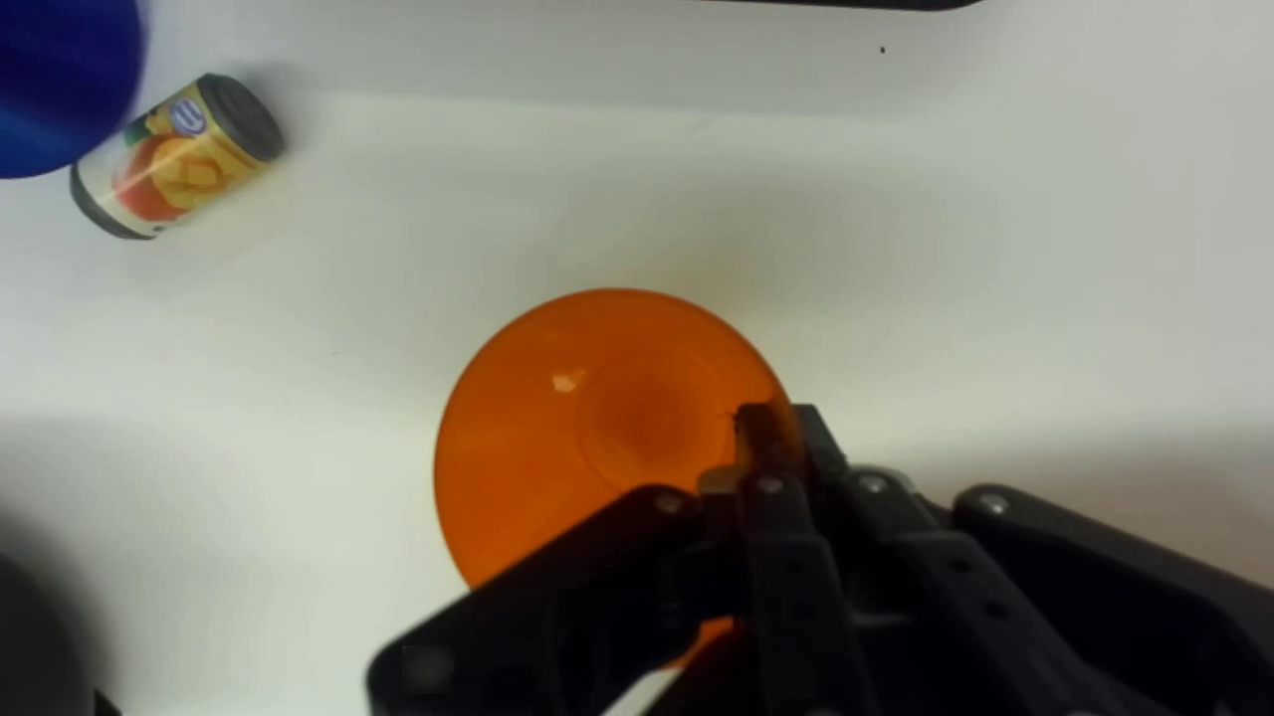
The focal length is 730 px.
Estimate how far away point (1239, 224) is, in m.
0.228
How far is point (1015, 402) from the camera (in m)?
0.237
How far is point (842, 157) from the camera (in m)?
0.226
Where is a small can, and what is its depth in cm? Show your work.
Location: (201, 142)
Edges: (88, 216), (262, 104)
Size in pixels = √((262 − 88)² + (216 − 104)²) = 207 px
Actual size ≈ 5.8 cm
Depth = focal length × actual size / size in pixels = 730 × 5.8 / 207 = 20.5 cm
